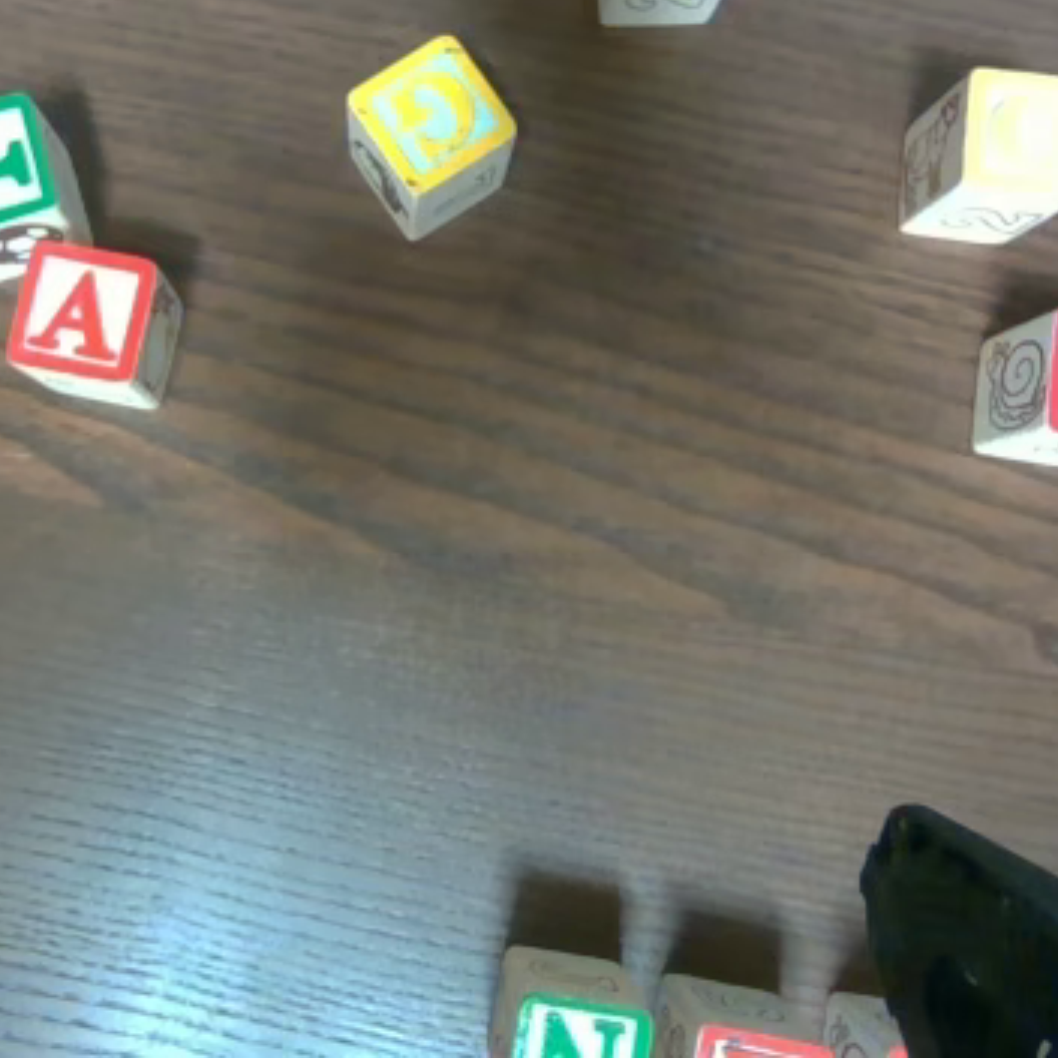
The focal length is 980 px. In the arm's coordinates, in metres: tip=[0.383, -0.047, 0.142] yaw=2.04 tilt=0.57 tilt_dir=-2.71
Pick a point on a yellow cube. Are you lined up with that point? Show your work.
Yellow cube: pixel (1002, 139)
Where the gripper would land: (366, 719)
Error right in the picture: about 0.147 m
Error up in the picture: about 0.137 m
Picture right, in the arm's axes = (cos(yaw), sin(yaw)) = (cos(2.04), sin(2.04)) = (-0.452, 0.892)
Picture up, in the arm's axes = (-sin(yaw), cos(yaw)) = (-0.892, -0.452)
Move = error right * picture right + error up * picture up = 0.147 * (-0.452, 0.892) + 0.137 * (-0.892, -0.452) = (-0.189, 0.069) m
Goal = tip + move = (0.383, -0.047) + (-0.189, 0.069) = (0.194, 0.022) m
Distance to move = sqrt((-0.189)^2 + 0.069^2) = 0.201 m
Lined up (within 0.02 m)? 0.201 >= 0.02, so no
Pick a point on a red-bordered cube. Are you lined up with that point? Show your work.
Red-bordered cube: pixel (100, 311)
Where the gripper would land: (366, 719)
Error right in the picture: about -0.062 m
Error up in the picture: about 0.094 m
Picture right, in the arm's axes = (cos(yaw), sin(yaw)) = (cos(2.04), sin(2.04)) = (-0.452, 0.892)
Picture up, in the arm's axes = (-sin(yaw), cos(yaw)) = (-0.892, -0.452)
Move = error right * picture right + error up * picture up = -0.062 * (-0.452, 0.892) + 0.094 * (-0.892, -0.452) = (-0.056, -0.098) m
Goal = tip + move = (0.383, -0.047) + (-0.056, -0.098) = (0.327, -0.145) m
Distance to move = sqrt((-0.056)^2 + (-0.098)^2) = 0.113 m
Lined up (within 0.02 m)? 0.113 >= 0.02, so no
